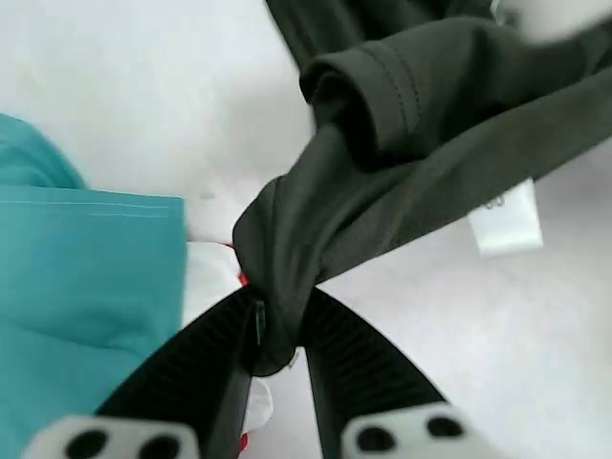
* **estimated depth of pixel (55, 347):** 8.3 inches
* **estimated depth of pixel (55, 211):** 8.4 inches
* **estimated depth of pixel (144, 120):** 10.6 inches
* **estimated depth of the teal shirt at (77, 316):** 8.1 inches
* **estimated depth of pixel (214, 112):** 10.2 inches
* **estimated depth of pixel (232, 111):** 10.1 inches
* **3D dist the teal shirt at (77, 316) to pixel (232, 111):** 5.4 inches
